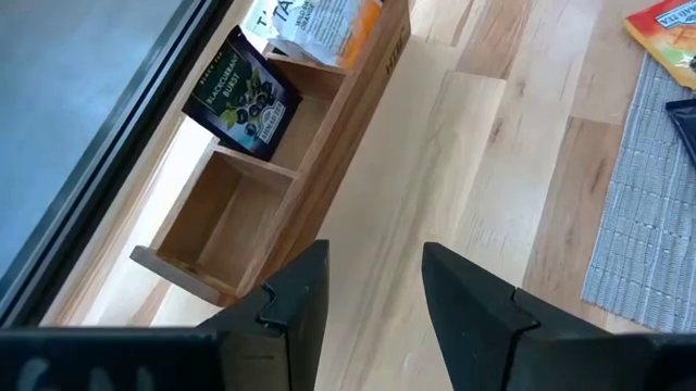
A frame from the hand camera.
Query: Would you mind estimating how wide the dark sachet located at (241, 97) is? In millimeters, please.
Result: 71 mm.
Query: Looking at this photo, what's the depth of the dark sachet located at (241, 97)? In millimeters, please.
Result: 232 mm.
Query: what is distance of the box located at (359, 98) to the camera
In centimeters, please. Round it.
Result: 24 cm.
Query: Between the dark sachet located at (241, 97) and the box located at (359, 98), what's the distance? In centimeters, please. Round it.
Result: 8 cm.
